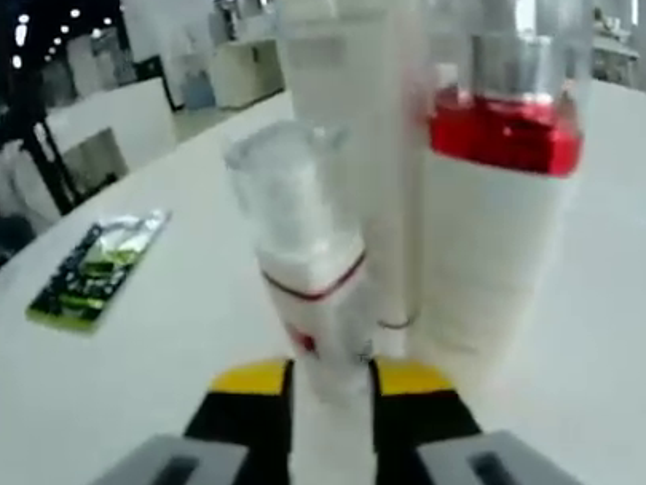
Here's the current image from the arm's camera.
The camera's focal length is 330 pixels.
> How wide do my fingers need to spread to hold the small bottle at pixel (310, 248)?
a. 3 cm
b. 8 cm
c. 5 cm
a
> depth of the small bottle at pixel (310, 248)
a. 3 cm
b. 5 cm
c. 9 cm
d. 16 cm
c
